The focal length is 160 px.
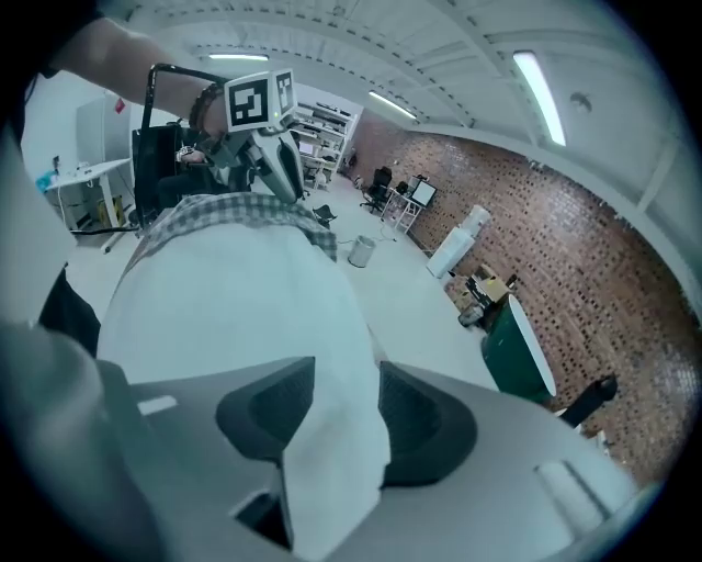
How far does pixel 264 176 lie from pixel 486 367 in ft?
7.948

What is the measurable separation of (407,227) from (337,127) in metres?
2.823

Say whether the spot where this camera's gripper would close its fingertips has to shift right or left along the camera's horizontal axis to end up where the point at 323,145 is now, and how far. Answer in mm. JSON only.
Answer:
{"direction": "left", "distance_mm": 588}

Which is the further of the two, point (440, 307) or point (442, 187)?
point (442, 187)

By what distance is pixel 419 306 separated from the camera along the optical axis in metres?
1.804

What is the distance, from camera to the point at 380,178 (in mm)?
3456

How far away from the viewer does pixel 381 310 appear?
155.0cm

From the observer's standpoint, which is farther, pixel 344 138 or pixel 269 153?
pixel 344 138

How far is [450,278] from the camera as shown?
2.328 m

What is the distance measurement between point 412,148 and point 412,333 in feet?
14.321

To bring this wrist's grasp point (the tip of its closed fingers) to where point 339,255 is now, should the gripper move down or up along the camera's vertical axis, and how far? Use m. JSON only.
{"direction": "up", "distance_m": 0.341}

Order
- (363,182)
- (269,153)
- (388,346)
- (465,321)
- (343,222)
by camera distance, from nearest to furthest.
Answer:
(269,153) → (388,346) → (465,321) → (343,222) → (363,182)

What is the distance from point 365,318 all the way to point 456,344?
111.6cm

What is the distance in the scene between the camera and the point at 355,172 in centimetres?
598.2

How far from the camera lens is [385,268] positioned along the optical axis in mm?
2128

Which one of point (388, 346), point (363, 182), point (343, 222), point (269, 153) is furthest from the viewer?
point (363, 182)

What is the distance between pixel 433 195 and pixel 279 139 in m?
3.503

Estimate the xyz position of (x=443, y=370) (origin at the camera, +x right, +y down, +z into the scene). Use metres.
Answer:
(0.845, 0.822, 1.263)

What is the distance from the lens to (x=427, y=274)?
2.467 m

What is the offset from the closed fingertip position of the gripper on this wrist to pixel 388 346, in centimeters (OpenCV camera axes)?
(32.4, 49.2, 116.5)

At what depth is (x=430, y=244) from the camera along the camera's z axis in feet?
9.914

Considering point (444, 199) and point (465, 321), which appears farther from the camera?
point (444, 199)

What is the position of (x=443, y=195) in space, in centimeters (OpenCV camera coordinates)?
(181.9, -161.5, 275.8)

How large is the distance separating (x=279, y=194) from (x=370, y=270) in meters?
1.782

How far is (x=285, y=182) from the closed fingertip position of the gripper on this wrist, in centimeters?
23.5

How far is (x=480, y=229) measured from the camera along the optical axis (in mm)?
2155

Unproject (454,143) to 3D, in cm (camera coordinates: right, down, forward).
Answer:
(209.2, -271.4, 240.8)
